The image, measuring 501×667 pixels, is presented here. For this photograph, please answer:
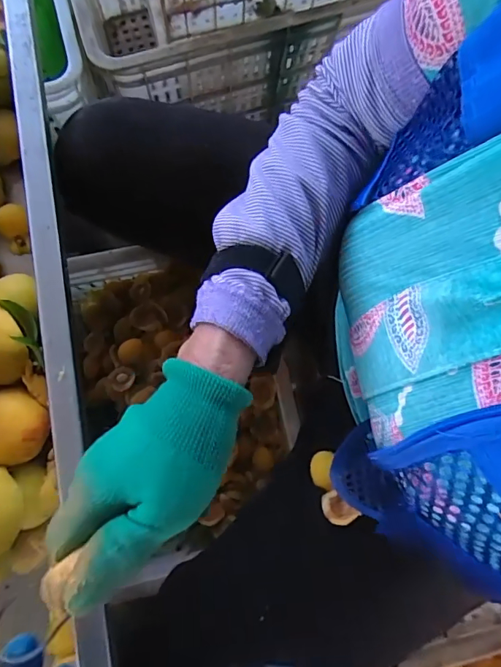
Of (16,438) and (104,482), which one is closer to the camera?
(104,482)

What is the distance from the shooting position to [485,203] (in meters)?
0.198

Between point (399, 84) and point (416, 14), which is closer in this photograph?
point (416, 14)

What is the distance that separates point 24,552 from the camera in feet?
1.133

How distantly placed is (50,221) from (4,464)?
0.595 ft

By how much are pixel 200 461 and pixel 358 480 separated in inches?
6.81

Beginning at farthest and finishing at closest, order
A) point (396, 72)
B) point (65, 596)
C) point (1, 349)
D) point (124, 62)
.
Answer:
point (124, 62), point (1, 349), point (396, 72), point (65, 596)

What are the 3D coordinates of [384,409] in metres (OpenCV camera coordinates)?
(0.074, 0.041, 0.258)

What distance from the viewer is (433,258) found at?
225 mm

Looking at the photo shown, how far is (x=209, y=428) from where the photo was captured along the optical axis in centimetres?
22.9

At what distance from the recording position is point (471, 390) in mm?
212

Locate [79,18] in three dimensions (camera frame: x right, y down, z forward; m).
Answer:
(-0.208, -0.384, 0.515)

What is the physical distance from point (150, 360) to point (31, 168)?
0.249 meters

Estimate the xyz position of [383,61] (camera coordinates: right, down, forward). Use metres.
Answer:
(0.074, -0.152, 0.244)

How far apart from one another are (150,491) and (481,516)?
15.2cm

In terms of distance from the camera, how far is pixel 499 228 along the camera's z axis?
194 millimetres

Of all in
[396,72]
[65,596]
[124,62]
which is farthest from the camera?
[124,62]

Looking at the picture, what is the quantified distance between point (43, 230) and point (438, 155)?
0.900ft

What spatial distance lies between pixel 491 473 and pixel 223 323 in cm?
13.9

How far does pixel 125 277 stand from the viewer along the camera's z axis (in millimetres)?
546

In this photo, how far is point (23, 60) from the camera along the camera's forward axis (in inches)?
13.58

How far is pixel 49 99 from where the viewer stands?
529 mm

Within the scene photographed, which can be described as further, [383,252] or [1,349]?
[1,349]
